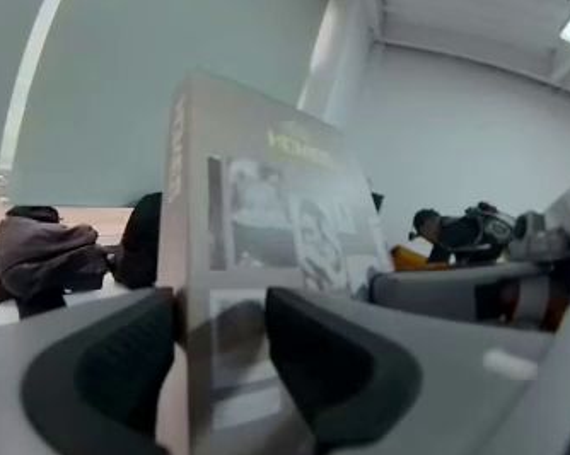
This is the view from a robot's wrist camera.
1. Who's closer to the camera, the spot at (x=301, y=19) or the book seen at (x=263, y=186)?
Should be the book seen at (x=263, y=186).
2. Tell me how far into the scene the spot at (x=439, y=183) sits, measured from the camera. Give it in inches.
The camera is 97.8 inches from the spot at (x=439, y=183).
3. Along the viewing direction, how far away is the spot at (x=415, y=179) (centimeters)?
256.6 centimeters.
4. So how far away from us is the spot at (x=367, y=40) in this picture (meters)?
I'd estimate 2.270 meters.
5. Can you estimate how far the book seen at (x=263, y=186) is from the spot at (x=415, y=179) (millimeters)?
It's about 2811 millimeters.
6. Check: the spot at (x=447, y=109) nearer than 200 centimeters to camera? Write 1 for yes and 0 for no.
0
